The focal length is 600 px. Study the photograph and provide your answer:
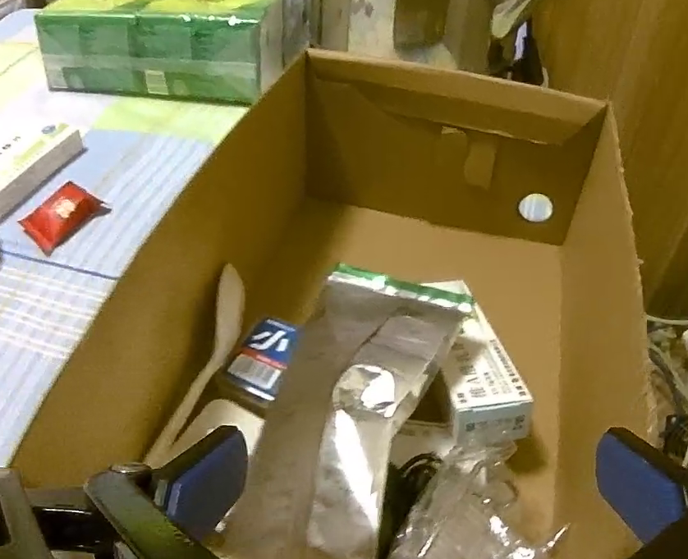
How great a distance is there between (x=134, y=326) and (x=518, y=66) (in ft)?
1.48

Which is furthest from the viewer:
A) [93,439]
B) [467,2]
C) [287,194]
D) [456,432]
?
[467,2]

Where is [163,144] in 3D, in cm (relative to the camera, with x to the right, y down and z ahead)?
(-15.7, -11.6, 51.3)

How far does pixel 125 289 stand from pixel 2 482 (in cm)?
16.7

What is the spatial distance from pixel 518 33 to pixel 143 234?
37.2cm

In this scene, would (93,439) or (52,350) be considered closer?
(93,439)

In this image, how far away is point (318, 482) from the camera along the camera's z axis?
0.24m

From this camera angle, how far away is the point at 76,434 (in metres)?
0.21

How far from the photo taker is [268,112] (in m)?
0.35

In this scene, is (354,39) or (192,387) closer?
(192,387)

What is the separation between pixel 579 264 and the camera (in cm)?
35.7

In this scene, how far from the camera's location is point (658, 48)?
553mm

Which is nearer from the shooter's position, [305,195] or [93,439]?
[93,439]

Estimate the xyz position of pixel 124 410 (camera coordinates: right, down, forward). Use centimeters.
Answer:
(-9.5, 5.5, 24.9)

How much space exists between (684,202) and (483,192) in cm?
39.5

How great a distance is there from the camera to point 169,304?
28.0cm

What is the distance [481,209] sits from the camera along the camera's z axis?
424 millimetres

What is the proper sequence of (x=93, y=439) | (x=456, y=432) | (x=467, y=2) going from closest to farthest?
(x=93, y=439)
(x=456, y=432)
(x=467, y=2)

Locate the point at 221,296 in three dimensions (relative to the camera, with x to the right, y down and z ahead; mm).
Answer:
(-64, 9, 318)

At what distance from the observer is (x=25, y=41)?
2.201 ft

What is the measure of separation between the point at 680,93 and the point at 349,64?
1.351ft

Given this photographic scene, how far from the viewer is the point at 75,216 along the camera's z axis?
432mm

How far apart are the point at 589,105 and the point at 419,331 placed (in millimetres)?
184
